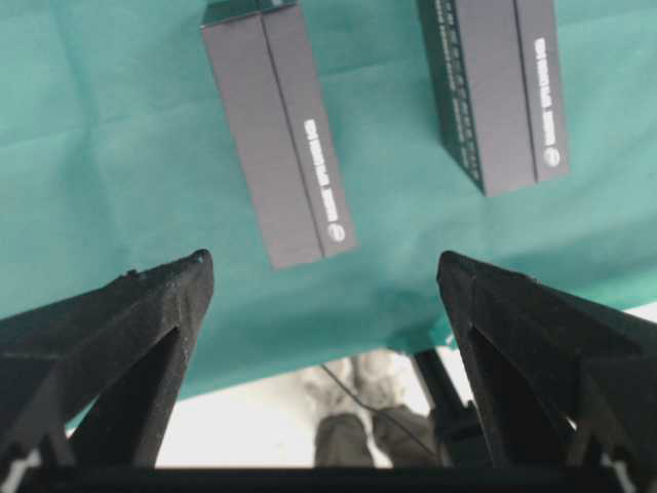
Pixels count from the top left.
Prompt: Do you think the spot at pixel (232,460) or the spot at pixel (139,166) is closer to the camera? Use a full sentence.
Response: Between the spot at pixel (232,460) and the spot at pixel (139,166), the one more in the foreground is the spot at pixel (139,166).

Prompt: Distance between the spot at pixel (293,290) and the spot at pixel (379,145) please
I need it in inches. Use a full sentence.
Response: Measured point to point, the spot at pixel (293,290) and the spot at pixel (379,145) are 5.0 inches apart.

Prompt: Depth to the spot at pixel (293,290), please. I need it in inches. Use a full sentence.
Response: The camera is separated from the spot at pixel (293,290) by 19.3 inches.

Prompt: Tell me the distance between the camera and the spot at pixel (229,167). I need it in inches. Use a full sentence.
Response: Judging by eye, the spot at pixel (229,167) is 17.5 inches from the camera.

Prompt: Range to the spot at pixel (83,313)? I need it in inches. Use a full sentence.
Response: From where the picture was taken, the spot at pixel (83,313) is about 4.5 inches away.

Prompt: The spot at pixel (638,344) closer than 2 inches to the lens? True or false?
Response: false

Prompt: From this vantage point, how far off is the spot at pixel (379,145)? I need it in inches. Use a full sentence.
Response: The z-distance from the camera to the spot at pixel (379,145) is 17.8 inches.

